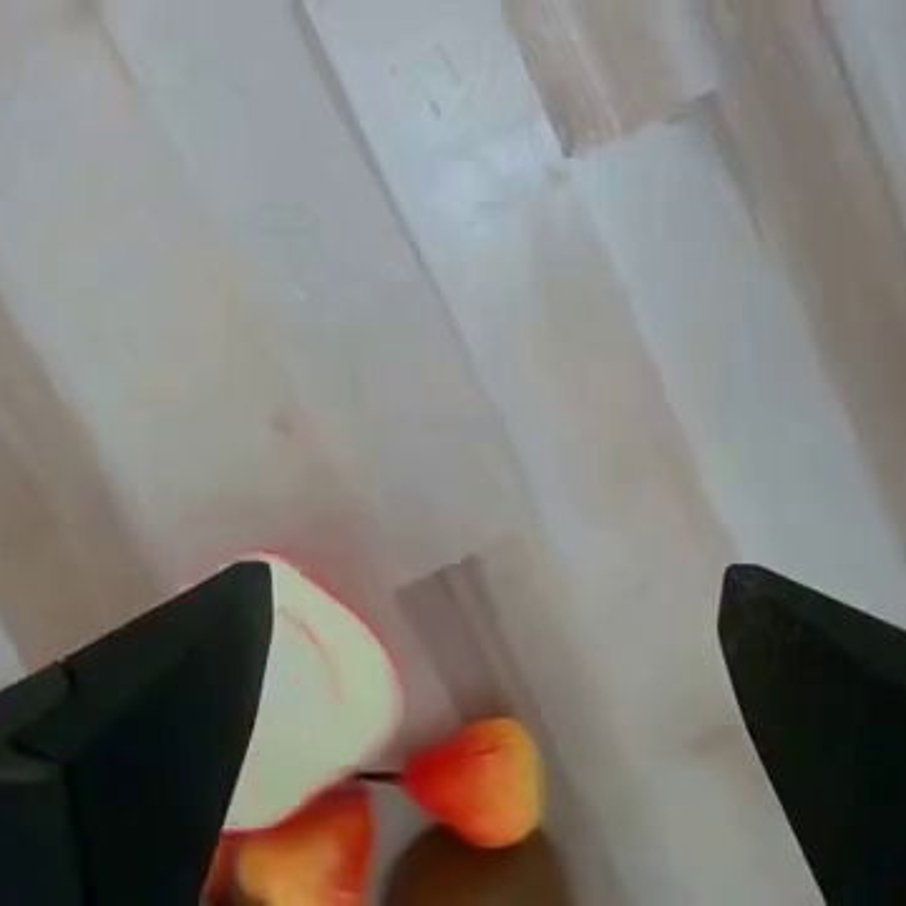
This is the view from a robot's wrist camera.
fingertip-to-small orange fruit distance: 0.11 metres
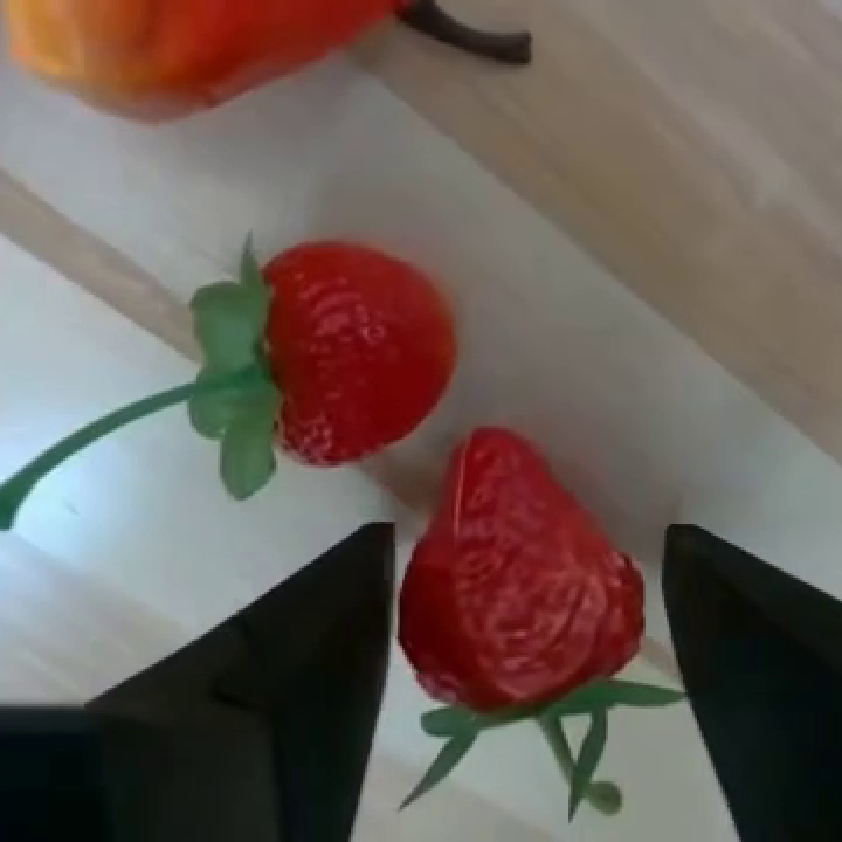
fingertip-to-red strawberry distance: 0.02 metres
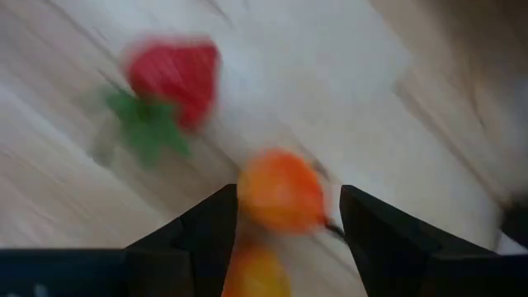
fingertip-to-strawberry at pixel x=177, y=73 distance: 0.06 metres
